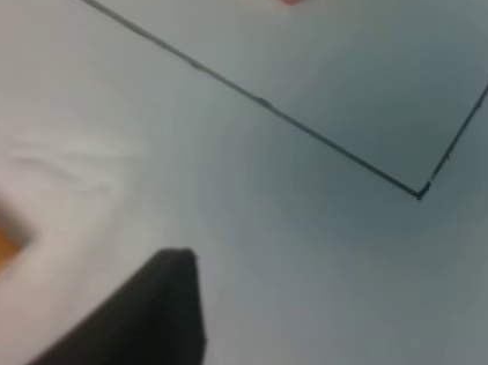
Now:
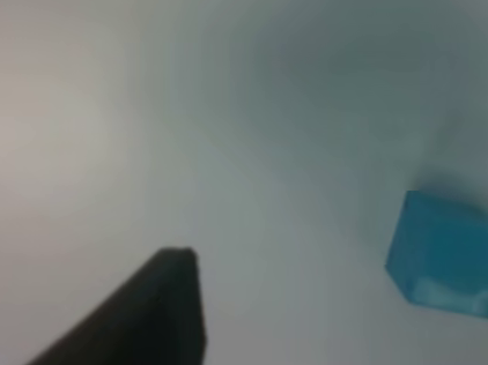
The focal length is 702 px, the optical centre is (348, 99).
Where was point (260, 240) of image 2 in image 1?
out of view
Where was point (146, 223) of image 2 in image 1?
out of view
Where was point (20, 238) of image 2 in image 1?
out of view
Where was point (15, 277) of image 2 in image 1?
out of view
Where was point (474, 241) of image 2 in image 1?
out of view
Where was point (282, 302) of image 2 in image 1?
out of view
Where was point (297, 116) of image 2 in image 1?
out of view
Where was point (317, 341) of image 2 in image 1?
out of view
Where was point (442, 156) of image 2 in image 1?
out of view
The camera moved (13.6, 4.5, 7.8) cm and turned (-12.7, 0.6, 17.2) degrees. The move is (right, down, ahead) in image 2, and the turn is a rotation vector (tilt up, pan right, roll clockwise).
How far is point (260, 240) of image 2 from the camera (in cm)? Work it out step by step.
In image 1: out of view, so can't triangulate
Depth by eye ≈ 31.0 cm
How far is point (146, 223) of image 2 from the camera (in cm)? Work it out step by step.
In image 1: out of view, so can't triangulate
Depth by eye ≈ 29.8 cm
